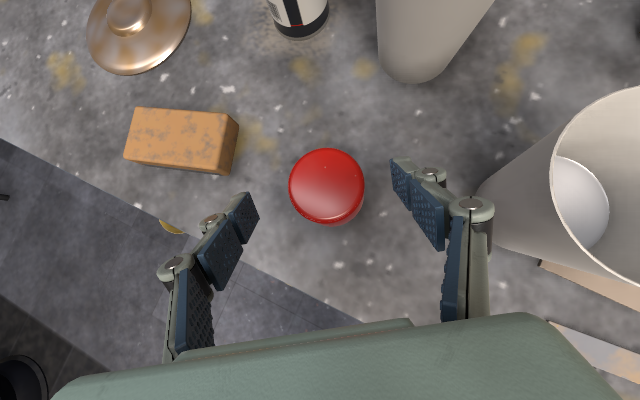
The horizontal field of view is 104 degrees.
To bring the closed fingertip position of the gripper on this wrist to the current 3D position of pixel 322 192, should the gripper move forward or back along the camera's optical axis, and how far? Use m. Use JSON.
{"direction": "forward", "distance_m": 0.031}

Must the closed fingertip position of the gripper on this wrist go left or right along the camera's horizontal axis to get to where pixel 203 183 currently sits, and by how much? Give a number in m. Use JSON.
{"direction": "left", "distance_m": 0.129}

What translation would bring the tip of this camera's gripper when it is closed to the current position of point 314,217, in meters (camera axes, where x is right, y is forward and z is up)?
(-0.005, 0.029, -0.015)

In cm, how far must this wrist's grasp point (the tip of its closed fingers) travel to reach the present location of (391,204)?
9.9

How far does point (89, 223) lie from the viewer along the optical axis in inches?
49.19

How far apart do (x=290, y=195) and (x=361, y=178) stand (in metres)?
0.059

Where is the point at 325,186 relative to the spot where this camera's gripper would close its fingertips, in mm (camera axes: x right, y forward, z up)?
(4, 31, 10)

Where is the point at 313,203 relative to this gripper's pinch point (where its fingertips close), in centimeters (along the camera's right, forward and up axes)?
(-0.6, 3.0, -0.4)

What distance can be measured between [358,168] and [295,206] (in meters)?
0.060

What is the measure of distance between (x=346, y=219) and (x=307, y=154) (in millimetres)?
64

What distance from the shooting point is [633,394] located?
0.637 feet

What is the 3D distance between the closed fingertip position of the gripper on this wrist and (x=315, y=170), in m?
0.041

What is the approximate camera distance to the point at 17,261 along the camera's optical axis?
1282 mm

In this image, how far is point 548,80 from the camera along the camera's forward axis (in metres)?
0.236

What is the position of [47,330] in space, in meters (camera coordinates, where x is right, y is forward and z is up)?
(-1.311, 1.200, -0.628)

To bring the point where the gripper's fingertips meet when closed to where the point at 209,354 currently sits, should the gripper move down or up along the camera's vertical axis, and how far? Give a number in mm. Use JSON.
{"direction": "down", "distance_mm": 35}

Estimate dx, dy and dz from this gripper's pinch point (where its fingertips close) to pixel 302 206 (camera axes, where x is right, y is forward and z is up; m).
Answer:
(-0.015, 0.031, -0.006)

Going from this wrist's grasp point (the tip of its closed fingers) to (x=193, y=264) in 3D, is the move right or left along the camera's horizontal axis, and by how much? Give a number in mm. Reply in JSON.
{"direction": "left", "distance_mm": 59}

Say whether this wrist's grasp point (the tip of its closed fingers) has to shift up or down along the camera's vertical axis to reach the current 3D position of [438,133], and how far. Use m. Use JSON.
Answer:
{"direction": "up", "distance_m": 0.064}

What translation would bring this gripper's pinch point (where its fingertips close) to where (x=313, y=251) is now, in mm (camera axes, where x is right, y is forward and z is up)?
(-7, 76, -52)
